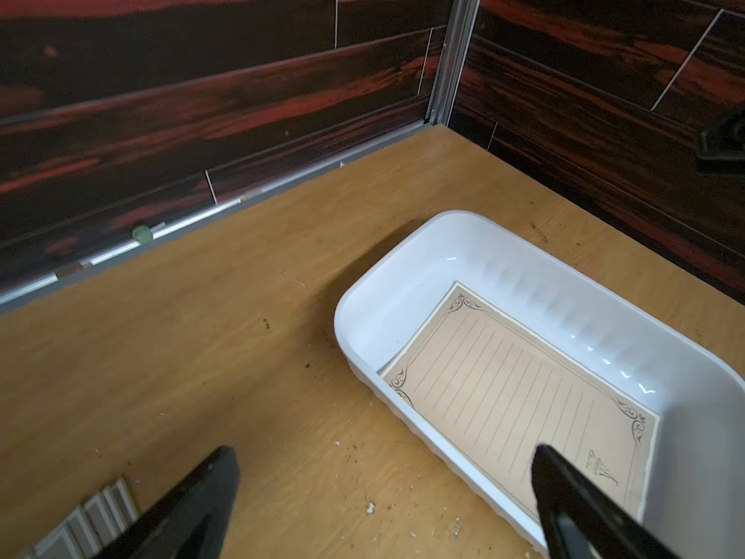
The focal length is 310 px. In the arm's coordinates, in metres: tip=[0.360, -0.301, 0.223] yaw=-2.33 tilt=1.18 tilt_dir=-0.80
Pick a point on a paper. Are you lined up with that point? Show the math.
Paper: at (504, 394)
Spot straight below the gripper: (352, 529)
Offset right in the image ≈ 0.153 m
Offset up in the image ≈ 0.105 m
Image right, in the arm's axes = (cos(yaw), sin(yaw)) = (cos(-2.33), sin(-2.33)) = (-0.688, -0.725)
Image up, in the arm's axes = (-sin(yaw), cos(yaw)) = (0.725, -0.688)
Move = offset right × image right + offset up × image up = 0.153 × (-0.688, -0.725) + 0.105 × (0.725, -0.688) = (-0.029, -0.183) m
Target = tip + move = (0.360, -0.301) + (-0.029, -0.183) = (0.331, -0.484) m
Length of the move = √((-0.029)² + (-0.183)²) = 0.185 m
Lined up (within 0.02 m)? 0.185 ≥ 0.02, so no
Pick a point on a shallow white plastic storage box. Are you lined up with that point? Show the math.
Shallow white plastic storage box: at (709, 499)
Spot straight below the gripper: (352, 529)
Offset right in the image ≈ 0.290 m
Offset up in the image ≈ 0.015 m
Image right, in the arm's axes = (cos(yaw), sin(yaw)) = (cos(-2.33), sin(-2.33)) = (-0.688, -0.725)
Image up, in the arm's axes = (-sin(yaw), cos(yaw)) = (0.725, -0.688)
Move = offset right × image right + offset up × image up = 0.290 × (-0.688, -0.725) + 0.015 × (0.725, -0.688) = (-0.189, -0.221) m
Target = tip + move = (0.360, -0.301) + (-0.189, -0.221) = (0.171, -0.522) m
Length of the move = √((-0.189)² + (-0.221)²) = 0.291 m
Lined up (within 0.02 m)? 0.291 ≥ 0.02, so no
